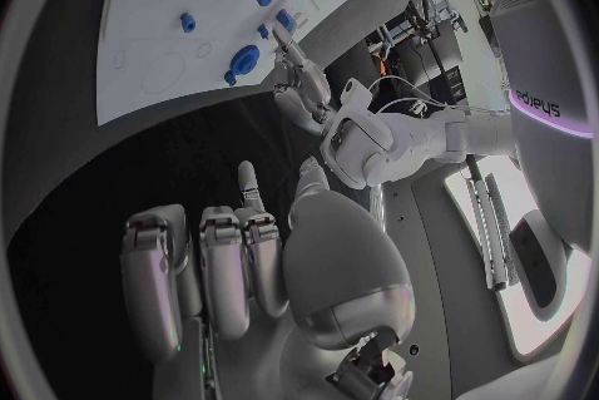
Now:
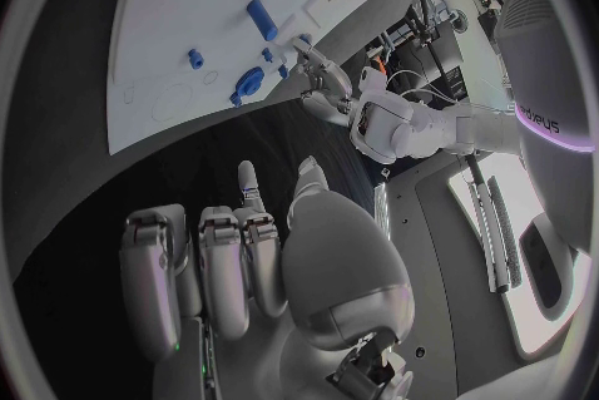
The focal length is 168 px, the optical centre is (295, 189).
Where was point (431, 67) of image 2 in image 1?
[431, 64]
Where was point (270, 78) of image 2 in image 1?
[266, 59]
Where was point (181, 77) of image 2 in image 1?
[173, 44]
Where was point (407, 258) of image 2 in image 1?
[402, 256]
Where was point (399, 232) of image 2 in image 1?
[394, 230]
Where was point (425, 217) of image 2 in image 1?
[421, 215]
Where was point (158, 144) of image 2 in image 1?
[148, 120]
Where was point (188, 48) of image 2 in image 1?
[181, 10]
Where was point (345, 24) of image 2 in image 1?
[344, 10]
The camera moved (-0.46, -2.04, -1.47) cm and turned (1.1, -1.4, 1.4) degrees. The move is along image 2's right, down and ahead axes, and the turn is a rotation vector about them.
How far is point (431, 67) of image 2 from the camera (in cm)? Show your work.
Same point in image 1: (431, 64)
Lens distortion: too large to triangulate
Estimated depth ≈ 104.7 cm
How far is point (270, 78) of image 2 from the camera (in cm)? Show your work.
Same point in image 1: (266, 59)
Lens distortion: too large to triangulate
Estimated depth ≈ 36.3 cm
